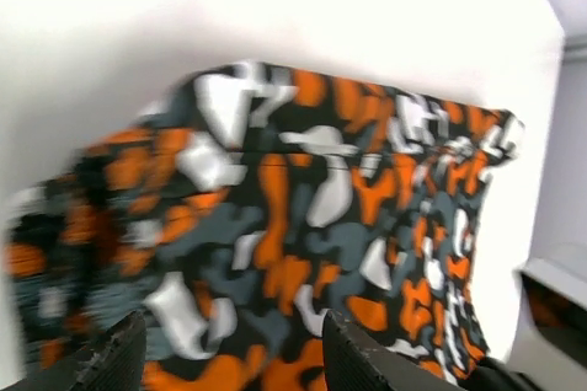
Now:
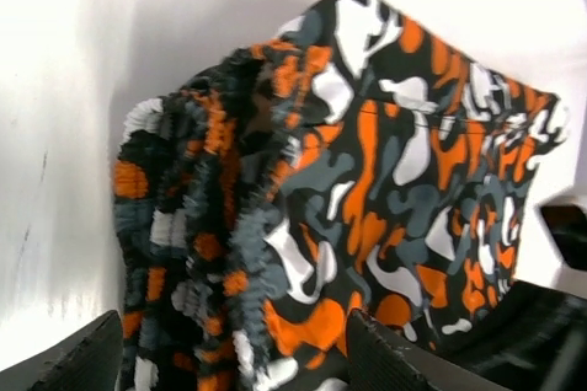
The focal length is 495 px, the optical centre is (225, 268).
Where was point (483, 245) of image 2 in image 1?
[430, 261]
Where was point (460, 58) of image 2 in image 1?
[379, 97]
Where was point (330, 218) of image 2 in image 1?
[239, 267]
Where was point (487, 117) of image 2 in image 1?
[418, 148]
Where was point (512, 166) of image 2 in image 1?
[463, 180]
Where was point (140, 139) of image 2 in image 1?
[31, 222]
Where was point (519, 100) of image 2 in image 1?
[461, 124]
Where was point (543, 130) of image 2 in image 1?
[495, 145]
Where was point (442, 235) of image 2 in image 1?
[377, 265]
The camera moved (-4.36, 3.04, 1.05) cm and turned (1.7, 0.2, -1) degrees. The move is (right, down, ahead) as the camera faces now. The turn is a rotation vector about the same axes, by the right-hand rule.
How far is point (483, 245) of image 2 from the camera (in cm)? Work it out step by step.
Match in image 1: (430, 261)
Lens distortion: too large to triangulate
Depth by eye ≈ 41.3 cm
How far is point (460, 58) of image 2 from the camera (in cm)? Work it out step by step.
Match in image 1: (379, 97)
Lens distortion: too large to triangulate
Depth by eye ≈ 27.6 cm
